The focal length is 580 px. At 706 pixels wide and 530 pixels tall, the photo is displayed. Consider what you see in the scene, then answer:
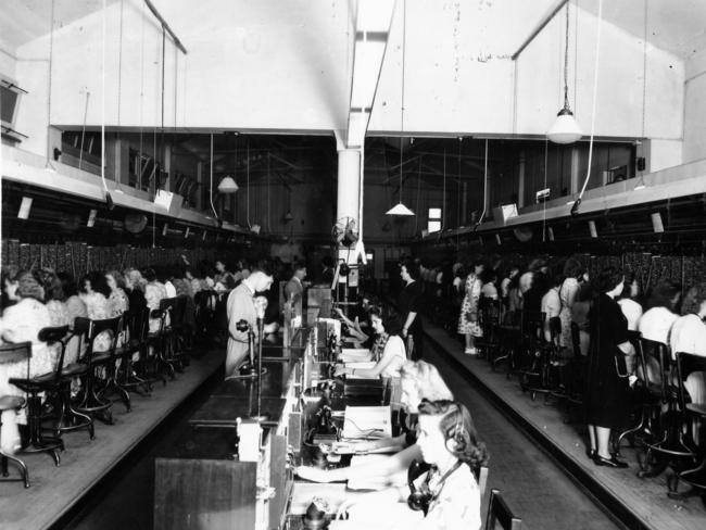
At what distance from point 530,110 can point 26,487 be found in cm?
809

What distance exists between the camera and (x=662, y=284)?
16.8ft

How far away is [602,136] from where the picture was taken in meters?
9.16

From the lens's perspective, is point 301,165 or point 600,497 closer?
point 600,497

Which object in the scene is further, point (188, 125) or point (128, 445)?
point (188, 125)

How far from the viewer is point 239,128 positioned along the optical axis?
9289 mm

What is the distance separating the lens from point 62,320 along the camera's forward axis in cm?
556

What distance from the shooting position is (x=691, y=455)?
4367 mm

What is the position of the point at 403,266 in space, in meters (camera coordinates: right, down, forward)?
(0.56, 0.02, 6.47)

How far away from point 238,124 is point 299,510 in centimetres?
783

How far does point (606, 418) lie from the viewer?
15.6ft

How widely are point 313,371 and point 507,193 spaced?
48.1 feet

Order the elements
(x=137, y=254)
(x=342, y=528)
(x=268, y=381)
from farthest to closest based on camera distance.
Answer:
(x=137, y=254), (x=268, y=381), (x=342, y=528)

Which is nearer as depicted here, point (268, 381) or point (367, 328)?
point (268, 381)

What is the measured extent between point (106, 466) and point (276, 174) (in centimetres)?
1952

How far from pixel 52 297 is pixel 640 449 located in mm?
5735

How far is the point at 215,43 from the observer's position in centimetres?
917

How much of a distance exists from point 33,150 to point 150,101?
201 centimetres

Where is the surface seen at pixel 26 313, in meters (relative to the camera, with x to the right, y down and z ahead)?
(-2.57, 0.38, 4.59)

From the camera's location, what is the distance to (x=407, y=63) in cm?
904

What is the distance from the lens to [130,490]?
4.50m

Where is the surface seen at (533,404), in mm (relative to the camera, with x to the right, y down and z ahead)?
(2164, 1670, 6973)

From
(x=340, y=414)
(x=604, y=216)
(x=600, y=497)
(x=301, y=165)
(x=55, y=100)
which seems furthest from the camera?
(x=301, y=165)
